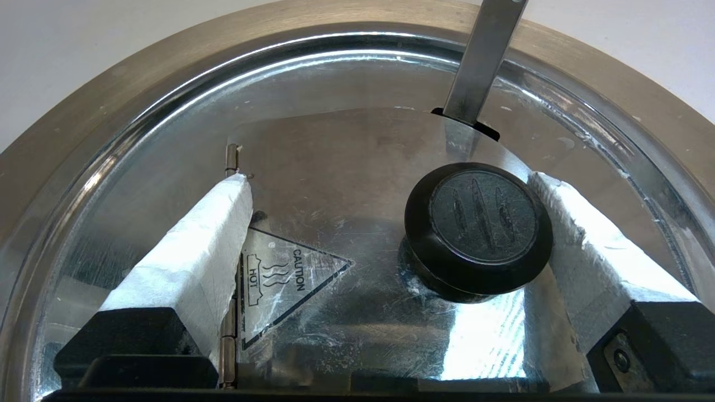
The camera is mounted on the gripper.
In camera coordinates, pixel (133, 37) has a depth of 7 inches.
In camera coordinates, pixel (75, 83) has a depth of 6 inches.
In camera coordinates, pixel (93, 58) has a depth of 7 inches.
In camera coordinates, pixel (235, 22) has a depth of 7 inches.
